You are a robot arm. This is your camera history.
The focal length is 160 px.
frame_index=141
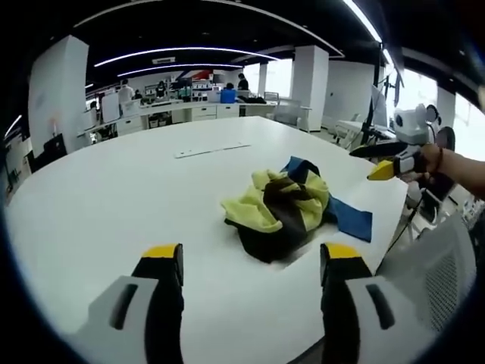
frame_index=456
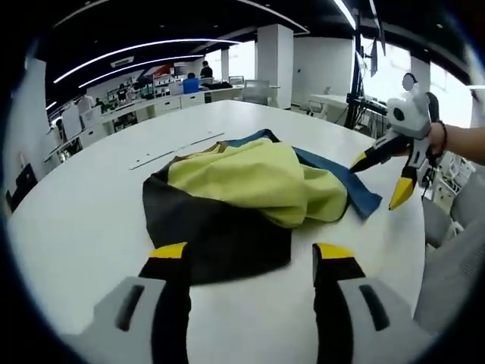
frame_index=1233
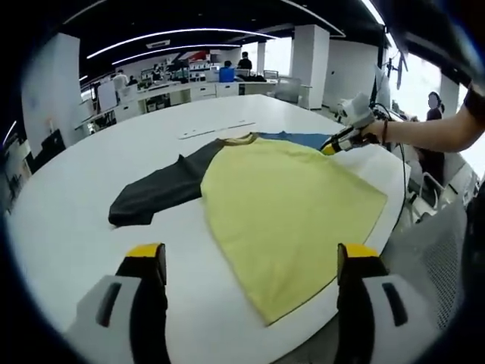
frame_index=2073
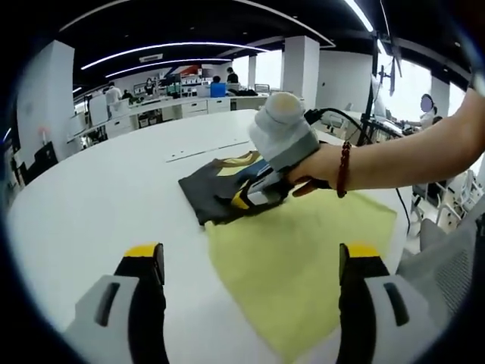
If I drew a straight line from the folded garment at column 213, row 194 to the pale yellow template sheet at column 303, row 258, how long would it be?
0.20m.

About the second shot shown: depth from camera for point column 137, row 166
0.32m.

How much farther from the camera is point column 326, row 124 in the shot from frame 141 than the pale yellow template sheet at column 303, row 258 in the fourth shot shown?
4.18m.

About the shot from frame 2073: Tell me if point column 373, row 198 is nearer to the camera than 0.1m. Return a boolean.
False

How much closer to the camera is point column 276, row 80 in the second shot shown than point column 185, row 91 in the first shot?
1.21m.

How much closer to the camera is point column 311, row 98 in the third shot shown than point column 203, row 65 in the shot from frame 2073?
1.56m.

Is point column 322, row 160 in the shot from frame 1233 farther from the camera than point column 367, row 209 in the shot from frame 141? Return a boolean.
True

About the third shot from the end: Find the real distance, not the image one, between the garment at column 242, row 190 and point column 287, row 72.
4.43m.

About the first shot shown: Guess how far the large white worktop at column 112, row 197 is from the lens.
0.30m.

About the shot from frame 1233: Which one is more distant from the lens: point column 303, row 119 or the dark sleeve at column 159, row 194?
Point column 303, row 119.

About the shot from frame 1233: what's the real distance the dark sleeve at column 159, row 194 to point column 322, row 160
0.39m.

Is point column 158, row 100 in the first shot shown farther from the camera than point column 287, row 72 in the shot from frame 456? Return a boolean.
True

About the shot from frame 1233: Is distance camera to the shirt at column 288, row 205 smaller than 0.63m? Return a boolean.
True

